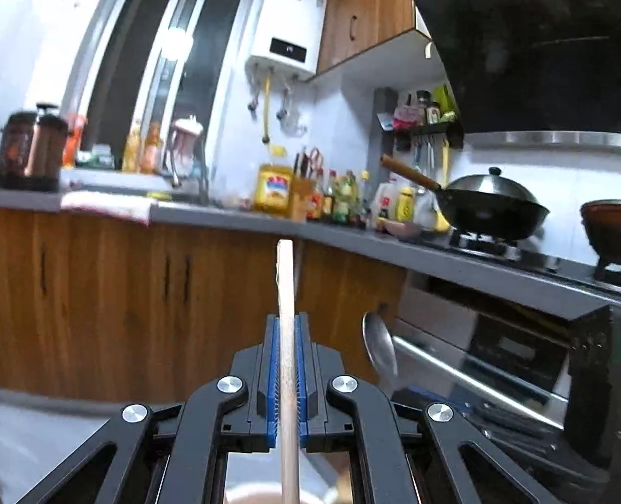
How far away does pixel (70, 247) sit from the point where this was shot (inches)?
about 27.2 in

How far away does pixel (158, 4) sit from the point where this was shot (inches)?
about 45.5 in

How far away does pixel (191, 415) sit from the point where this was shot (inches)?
about 2.5 in

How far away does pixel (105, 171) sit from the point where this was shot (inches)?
about 44.7 in

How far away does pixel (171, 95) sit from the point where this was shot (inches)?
about 53.0 in

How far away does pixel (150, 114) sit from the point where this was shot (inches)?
about 51.6 in

